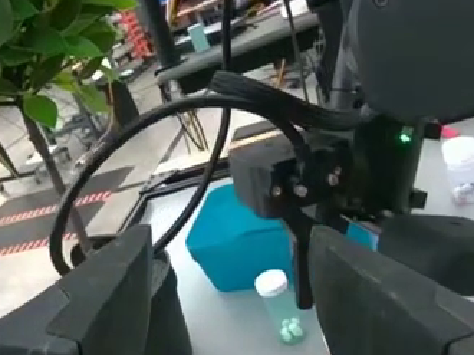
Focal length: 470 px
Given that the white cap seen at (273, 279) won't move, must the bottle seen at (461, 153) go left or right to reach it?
left

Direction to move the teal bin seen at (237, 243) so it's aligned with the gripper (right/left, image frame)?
left

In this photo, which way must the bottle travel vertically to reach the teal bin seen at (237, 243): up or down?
down

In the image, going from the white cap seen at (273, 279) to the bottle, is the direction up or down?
up

